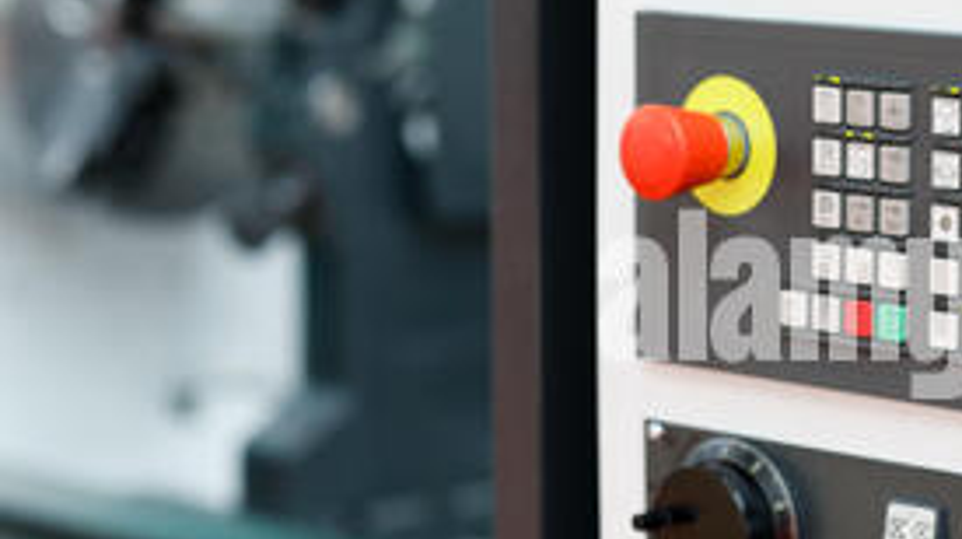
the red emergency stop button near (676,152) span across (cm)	3.6
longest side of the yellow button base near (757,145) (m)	0.058
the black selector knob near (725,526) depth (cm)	172.2
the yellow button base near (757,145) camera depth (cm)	170.5
